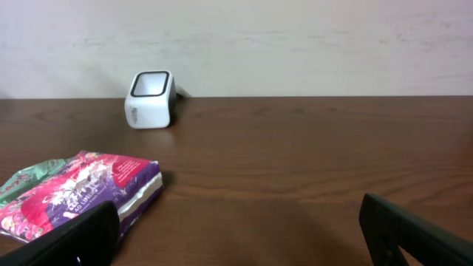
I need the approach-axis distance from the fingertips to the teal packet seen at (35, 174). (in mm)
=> 183 mm
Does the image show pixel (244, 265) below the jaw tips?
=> yes
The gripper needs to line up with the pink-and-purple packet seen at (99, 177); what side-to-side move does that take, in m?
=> 0.157 m left
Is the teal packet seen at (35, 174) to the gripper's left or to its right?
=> left
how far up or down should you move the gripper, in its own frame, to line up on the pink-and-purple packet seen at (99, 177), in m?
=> 0.092 m down
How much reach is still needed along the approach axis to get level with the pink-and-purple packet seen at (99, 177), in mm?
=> 156 mm
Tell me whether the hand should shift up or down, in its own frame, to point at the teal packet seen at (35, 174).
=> down
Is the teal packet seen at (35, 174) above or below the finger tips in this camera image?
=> above
